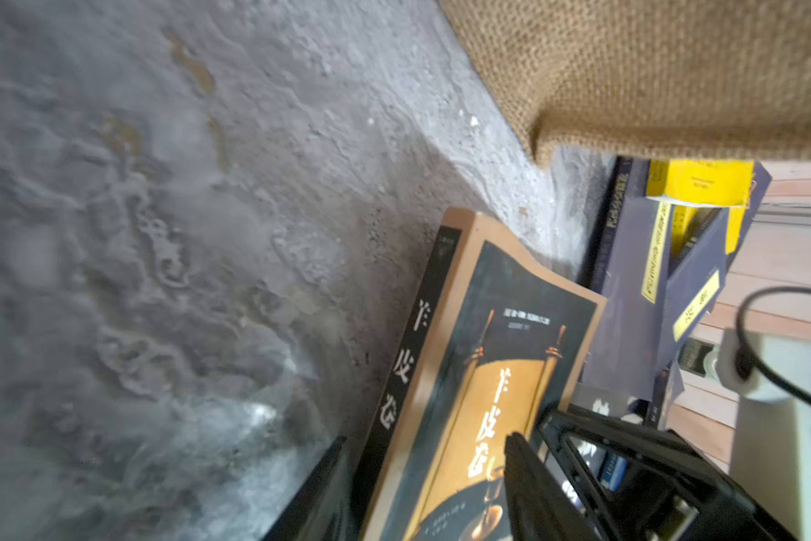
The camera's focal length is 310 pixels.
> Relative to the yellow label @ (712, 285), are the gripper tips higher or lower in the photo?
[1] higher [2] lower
[2]
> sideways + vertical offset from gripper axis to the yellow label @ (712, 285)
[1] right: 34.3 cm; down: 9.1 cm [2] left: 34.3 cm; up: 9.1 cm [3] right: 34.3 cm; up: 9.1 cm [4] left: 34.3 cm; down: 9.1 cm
[1]
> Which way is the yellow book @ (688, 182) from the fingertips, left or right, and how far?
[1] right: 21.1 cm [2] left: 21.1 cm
[1]
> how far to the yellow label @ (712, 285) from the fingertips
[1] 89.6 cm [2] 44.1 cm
[2]
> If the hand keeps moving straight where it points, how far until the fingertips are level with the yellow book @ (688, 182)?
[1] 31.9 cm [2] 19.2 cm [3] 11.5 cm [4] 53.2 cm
[2]
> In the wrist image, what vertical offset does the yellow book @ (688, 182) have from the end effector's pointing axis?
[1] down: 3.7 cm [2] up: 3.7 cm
[2]
